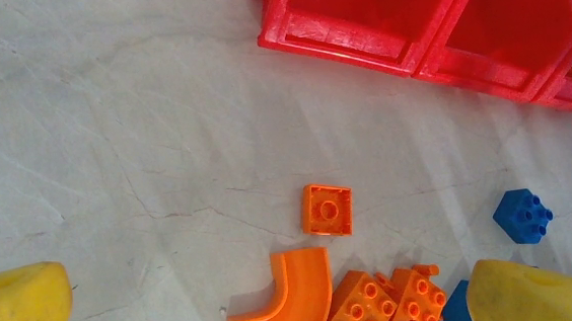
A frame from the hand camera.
Based on this wrist cam shot, is the small blue studded plastic brick seen at (521, 215) left of where the TCP is now?
Options: No | Yes
No
Figure out whether the orange square seen at (326, 203) lies left or right of the hand.
Options: left | right
right
Given the gripper's current pointing direction, how far ahead of the fingertips is the orange square seen at (326, 203)?
Options: 147 mm | 260 mm
147 mm
